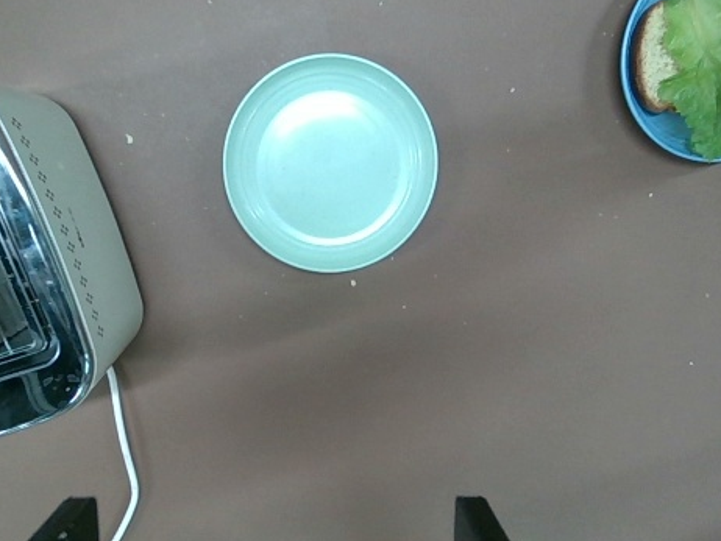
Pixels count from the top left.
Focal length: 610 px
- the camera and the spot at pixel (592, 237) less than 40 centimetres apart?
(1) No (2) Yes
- (1) No
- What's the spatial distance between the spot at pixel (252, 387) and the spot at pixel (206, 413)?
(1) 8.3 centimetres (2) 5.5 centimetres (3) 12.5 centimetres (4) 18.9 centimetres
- (2) 5.5 centimetres
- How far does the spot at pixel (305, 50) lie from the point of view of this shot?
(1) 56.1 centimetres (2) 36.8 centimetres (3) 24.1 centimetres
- (1) 56.1 centimetres
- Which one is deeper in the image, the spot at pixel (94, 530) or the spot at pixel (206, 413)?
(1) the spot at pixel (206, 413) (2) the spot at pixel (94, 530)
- (1) the spot at pixel (206, 413)
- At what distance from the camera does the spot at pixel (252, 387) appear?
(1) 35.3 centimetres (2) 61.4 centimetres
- (2) 61.4 centimetres
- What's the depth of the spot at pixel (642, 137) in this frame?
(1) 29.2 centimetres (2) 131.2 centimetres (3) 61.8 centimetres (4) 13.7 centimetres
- (3) 61.8 centimetres
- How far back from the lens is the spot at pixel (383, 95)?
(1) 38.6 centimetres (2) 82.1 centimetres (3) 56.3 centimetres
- (3) 56.3 centimetres
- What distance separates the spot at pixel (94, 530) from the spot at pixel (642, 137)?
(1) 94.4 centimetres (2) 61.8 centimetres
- (2) 61.8 centimetres
